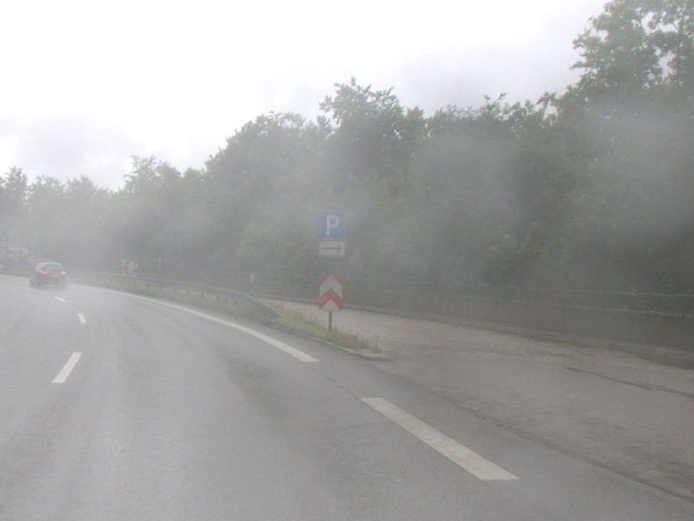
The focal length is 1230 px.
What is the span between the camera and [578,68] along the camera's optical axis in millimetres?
64002

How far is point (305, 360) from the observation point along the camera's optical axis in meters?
26.8

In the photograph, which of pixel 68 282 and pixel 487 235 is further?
pixel 68 282

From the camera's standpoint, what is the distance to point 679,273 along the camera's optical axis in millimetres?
37886

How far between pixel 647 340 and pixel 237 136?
10539 millimetres

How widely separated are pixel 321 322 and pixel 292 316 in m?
0.66

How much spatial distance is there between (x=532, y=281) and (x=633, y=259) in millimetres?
7418

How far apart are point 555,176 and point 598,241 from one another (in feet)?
44.7

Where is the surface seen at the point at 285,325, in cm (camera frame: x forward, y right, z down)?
(2687, -135, 134)

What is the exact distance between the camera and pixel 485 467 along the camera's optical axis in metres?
9.80

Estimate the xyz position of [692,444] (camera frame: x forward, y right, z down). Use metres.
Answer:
(11.66, 3.14, 1.60)

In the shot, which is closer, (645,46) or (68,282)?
(645,46)

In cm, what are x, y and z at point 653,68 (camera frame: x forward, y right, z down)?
(5924, 1423, -853)

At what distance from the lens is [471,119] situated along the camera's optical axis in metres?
56.9

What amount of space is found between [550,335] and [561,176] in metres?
21.0

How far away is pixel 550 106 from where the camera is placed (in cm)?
6522

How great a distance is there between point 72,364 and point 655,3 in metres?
44.1

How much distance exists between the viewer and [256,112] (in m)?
26.5

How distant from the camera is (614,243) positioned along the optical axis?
4558 centimetres

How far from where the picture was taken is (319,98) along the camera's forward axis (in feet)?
87.5
